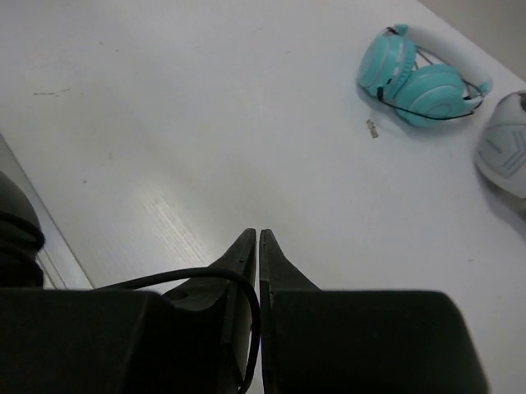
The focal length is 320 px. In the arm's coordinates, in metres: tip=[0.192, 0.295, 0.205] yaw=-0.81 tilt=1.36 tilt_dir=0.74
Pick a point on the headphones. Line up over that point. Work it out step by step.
Headphones: pixel (426, 96)
Going straight down, the gripper lands at: (243, 304)
Gap right in the image ≈ 0.215 m
Gap up in the image ≈ 0.246 m
Image right, in the arm's axes = (cos(yaw), sin(yaw)) = (cos(-0.81), sin(-0.81)) = (0.689, -0.724)
Image up, in the arm's axes = (-sin(yaw), cos(yaw)) = (0.724, 0.689)
Move = gap right * image right + gap up * image up = 0.215 * (0.689, -0.724) + 0.246 * (0.724, 0.689) = (0.326, 0.014) m
Goal = tip + move = (0.192, 0.295) + (0.326, 0.014) = (0.518, 0.309) m
Distance to move = sqrt(0.326^2 + 0.014^2) = 0.326 m
Lined up to begin with (within 0.02 m)? 0.326 >= 0.02, so no
